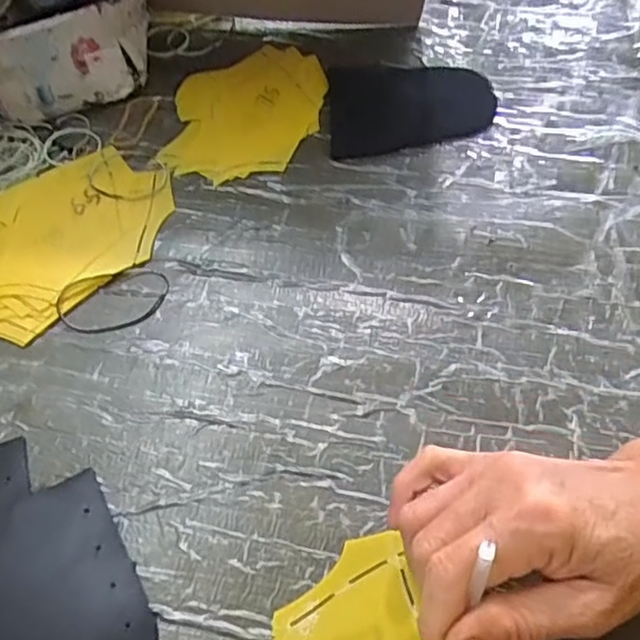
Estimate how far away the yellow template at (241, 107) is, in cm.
50.3
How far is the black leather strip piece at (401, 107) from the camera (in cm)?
49.7
